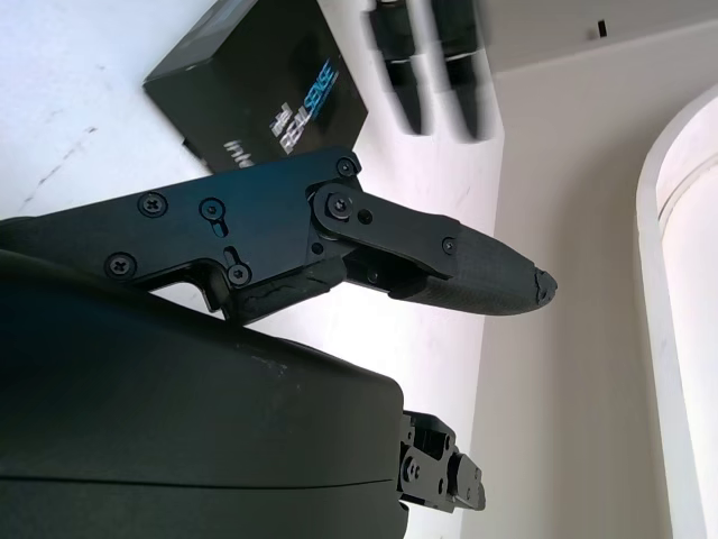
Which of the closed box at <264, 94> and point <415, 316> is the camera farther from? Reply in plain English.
Comparing point <415, 316> and the closed box at <264, 94>, the more distant object is point <415, 316>.
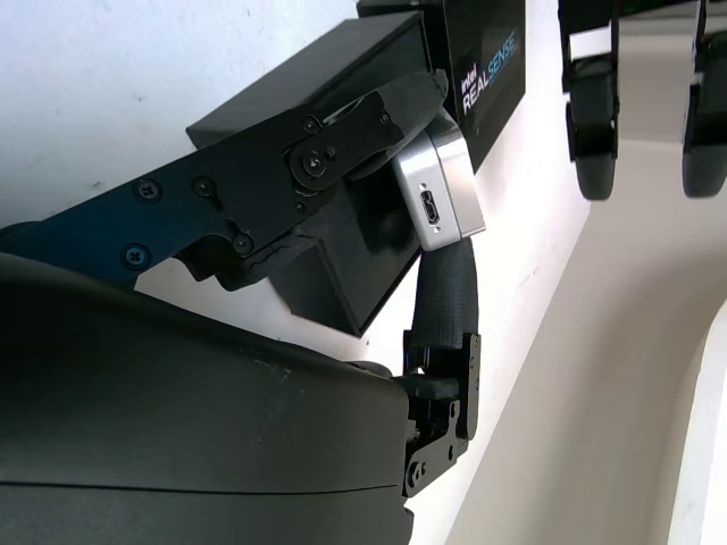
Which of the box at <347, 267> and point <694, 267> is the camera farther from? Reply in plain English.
Comparing point <694, 267> and the box at <347, 267>, the more distant object is point <694, 267>.
